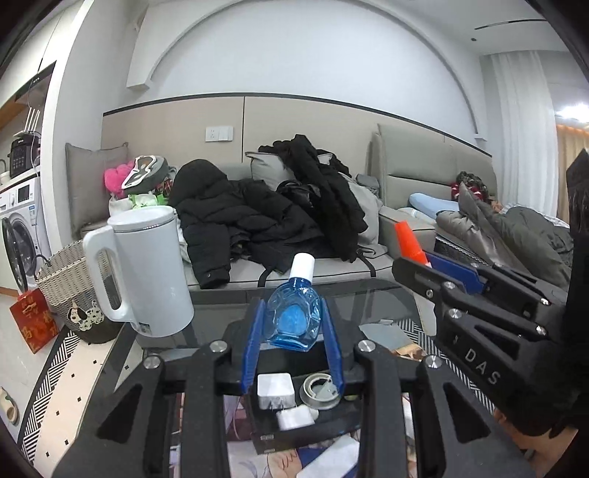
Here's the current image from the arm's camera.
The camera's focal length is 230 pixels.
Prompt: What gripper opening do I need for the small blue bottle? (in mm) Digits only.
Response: 25

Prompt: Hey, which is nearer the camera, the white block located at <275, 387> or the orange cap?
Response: orange cap

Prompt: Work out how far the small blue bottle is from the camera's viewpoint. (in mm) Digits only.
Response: 104

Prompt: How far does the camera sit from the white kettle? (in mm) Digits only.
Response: 288

